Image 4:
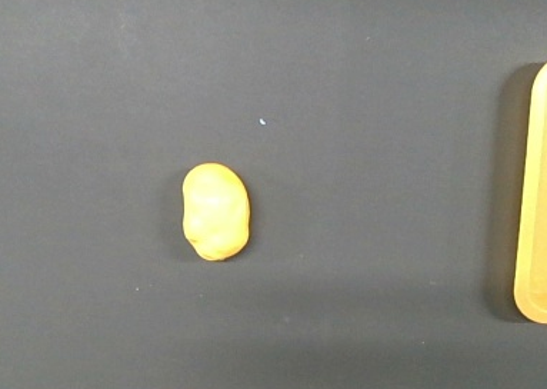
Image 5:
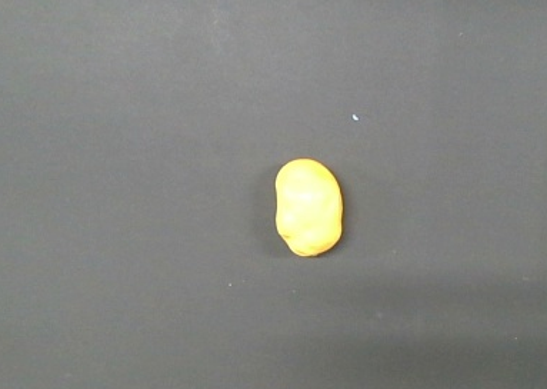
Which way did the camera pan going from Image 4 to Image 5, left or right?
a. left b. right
a. left
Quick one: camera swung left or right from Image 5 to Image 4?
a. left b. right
b. right
